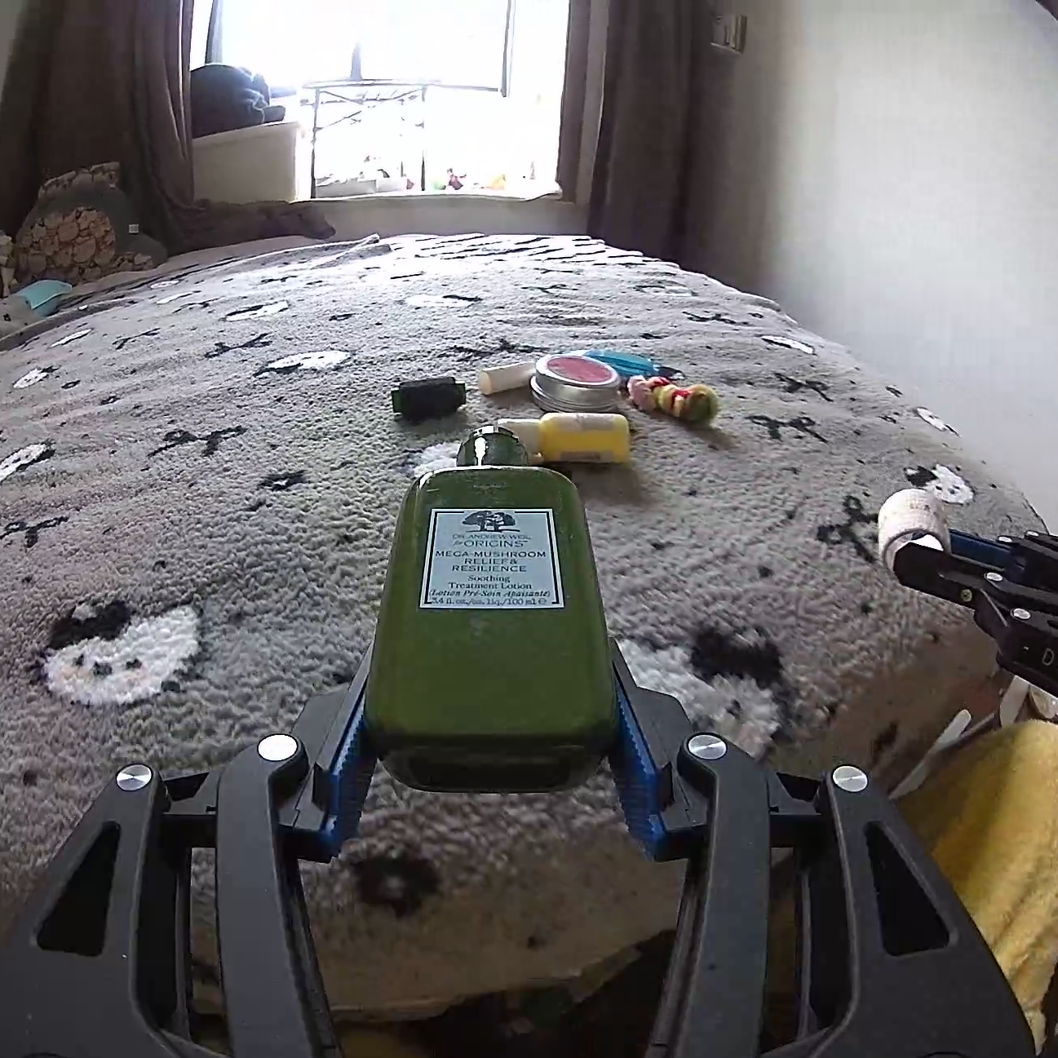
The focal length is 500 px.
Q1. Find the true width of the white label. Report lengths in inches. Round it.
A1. 1 in

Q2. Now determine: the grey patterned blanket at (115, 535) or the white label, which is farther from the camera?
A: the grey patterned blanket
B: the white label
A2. A

